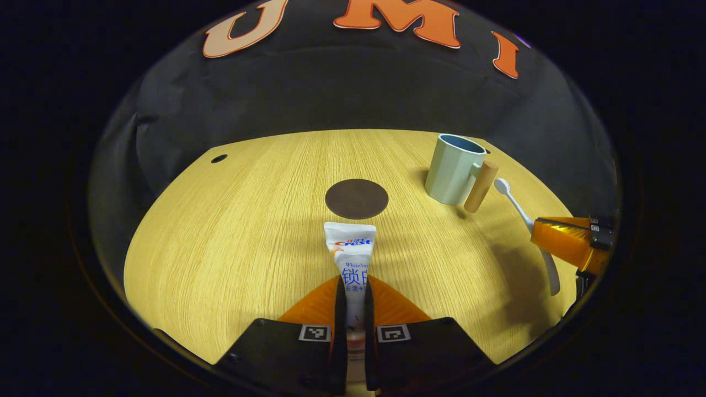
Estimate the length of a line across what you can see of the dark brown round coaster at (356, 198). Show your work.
Physical size ~ 8.8 cm
Edge pixels: (324, 199), (389, 199)
Size in pixels = 389 - 324 = 65 px
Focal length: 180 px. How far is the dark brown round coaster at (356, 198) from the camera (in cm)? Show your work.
Distance = focal length * physical size / size in pixels = 180 * 8.8 / 65 = 24.4 cm
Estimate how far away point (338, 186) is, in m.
0.257
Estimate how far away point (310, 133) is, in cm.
43.7
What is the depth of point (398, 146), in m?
0.382
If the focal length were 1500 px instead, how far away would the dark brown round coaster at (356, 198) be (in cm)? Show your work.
Distance = focal length * physical size / size in pixels = 1500 * 8.8 / 65 = 203.1 cm
